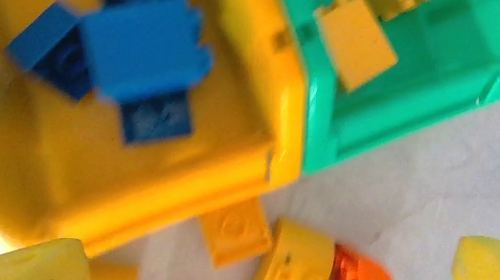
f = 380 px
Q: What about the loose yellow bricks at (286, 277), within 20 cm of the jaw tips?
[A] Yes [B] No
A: [A] Yes
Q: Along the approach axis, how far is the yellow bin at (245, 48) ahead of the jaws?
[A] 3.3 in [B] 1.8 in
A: [A] 3.3 in
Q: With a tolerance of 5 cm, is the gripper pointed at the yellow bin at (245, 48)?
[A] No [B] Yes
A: [B] Yes
